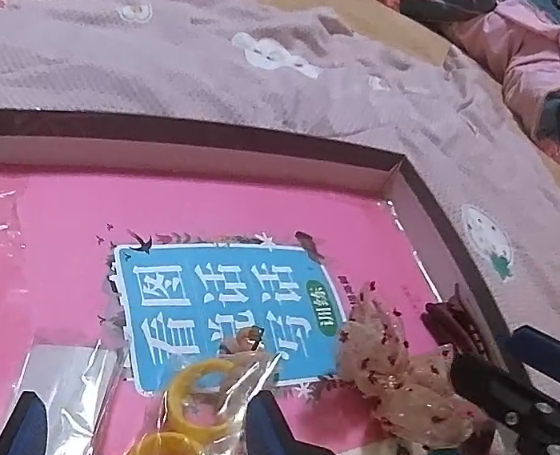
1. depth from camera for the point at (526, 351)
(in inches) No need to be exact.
9 in
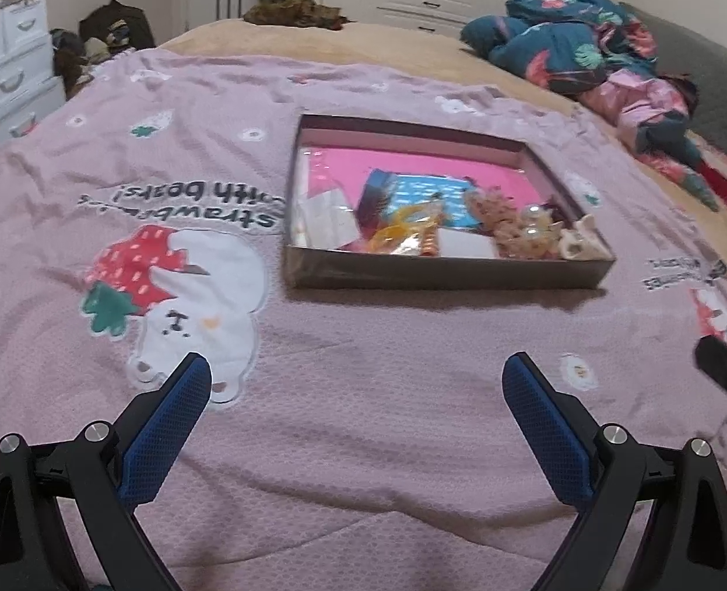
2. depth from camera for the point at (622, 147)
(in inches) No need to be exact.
28 in
